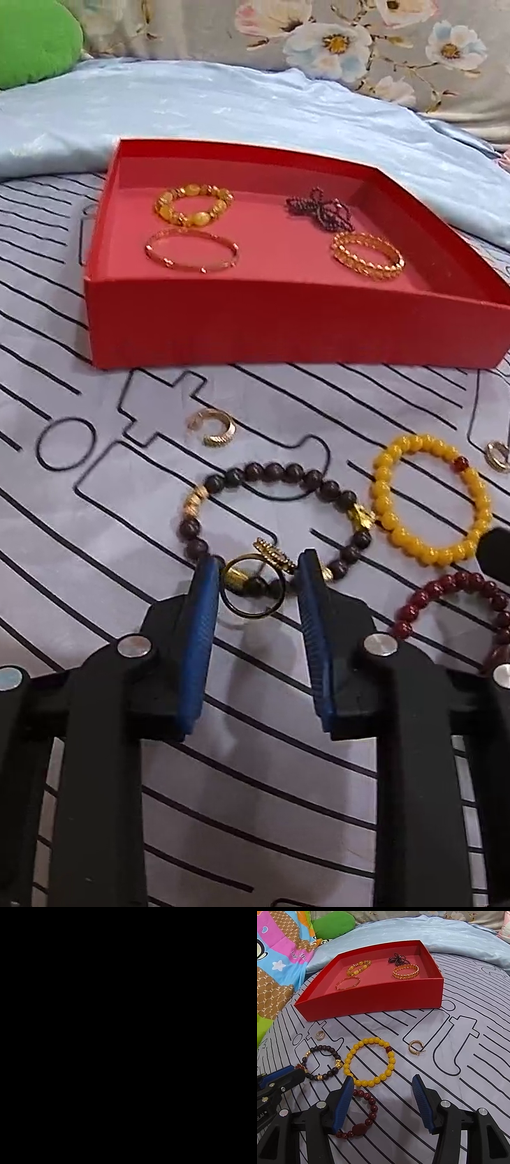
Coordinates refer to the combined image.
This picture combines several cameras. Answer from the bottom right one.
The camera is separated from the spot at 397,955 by 292 millimetres.
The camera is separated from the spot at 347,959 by 341 millimetres.
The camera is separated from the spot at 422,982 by 148 millimetres.
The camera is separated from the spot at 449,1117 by 59 millimetres.
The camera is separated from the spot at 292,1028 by 240 millimetres.
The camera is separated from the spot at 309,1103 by 139 millimetres.
